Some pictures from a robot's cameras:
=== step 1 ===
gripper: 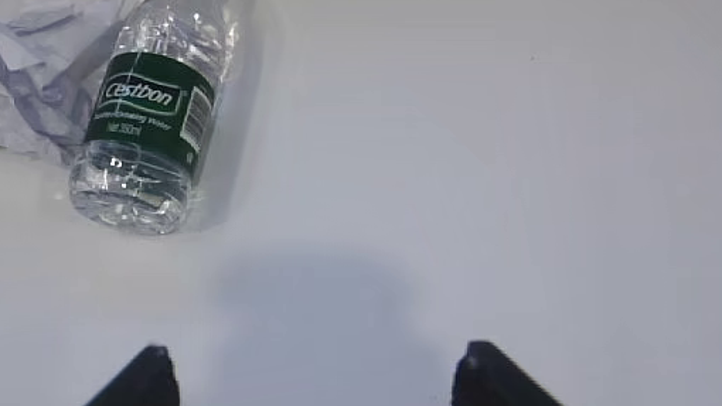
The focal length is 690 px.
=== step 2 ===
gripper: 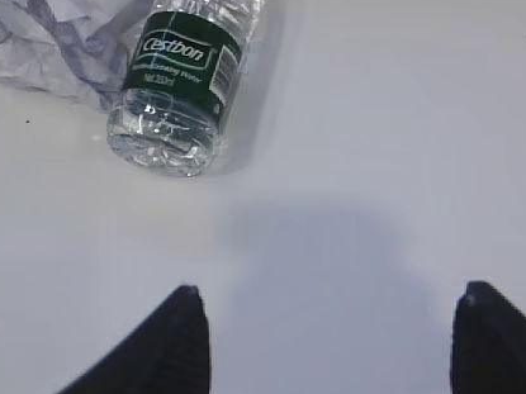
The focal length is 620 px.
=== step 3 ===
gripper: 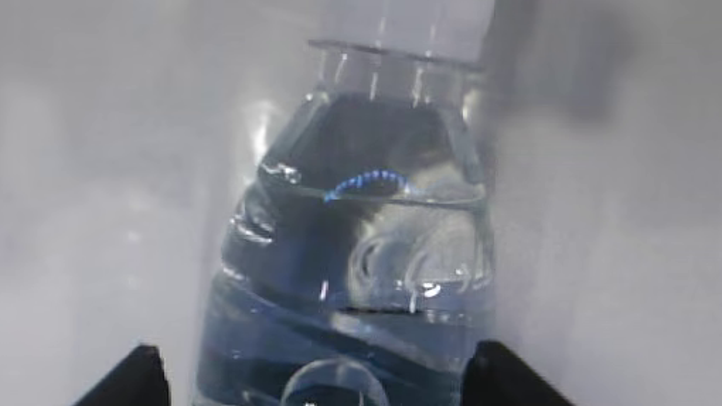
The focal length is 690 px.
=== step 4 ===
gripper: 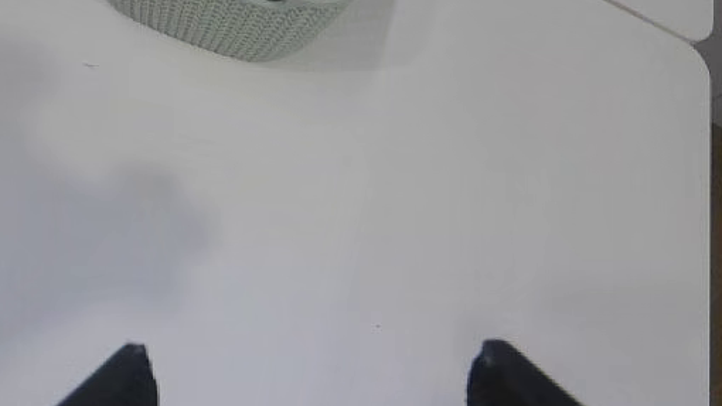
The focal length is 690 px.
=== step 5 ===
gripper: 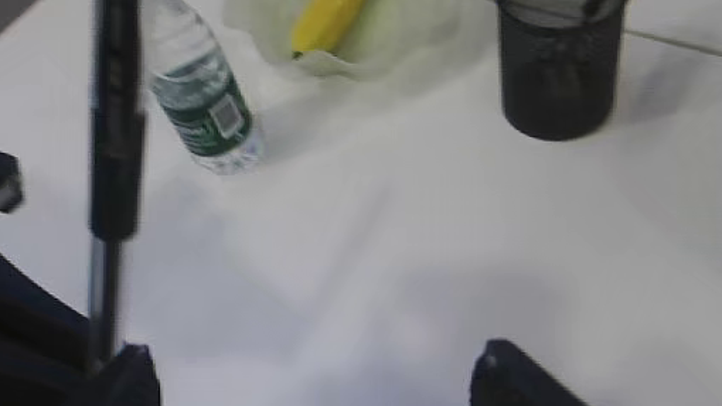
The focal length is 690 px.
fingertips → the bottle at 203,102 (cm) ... 41
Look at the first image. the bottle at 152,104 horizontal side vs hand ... left
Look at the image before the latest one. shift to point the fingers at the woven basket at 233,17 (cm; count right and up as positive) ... [-4, 2]
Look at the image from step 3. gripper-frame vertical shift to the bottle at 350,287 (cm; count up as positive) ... 1
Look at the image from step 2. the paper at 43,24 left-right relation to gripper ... left
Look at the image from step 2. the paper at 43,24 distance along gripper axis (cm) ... 25
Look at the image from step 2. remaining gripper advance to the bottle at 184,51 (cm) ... 25
